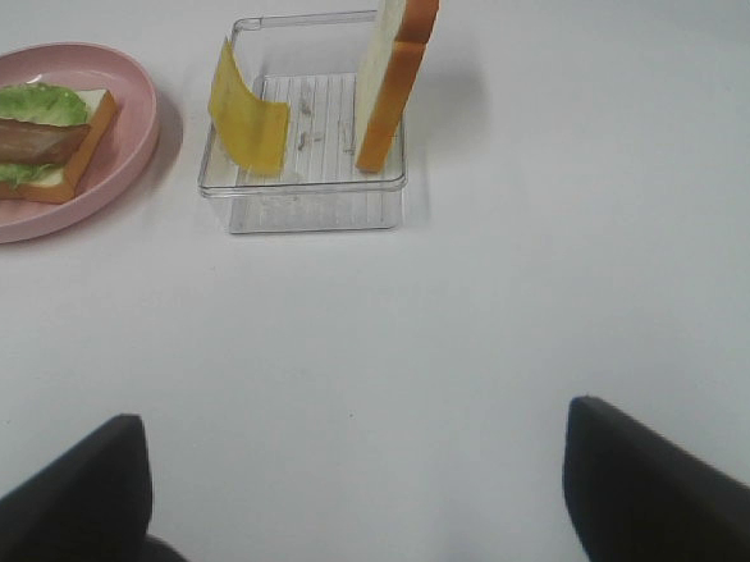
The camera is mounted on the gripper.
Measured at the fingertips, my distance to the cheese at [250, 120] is 41.1cm.
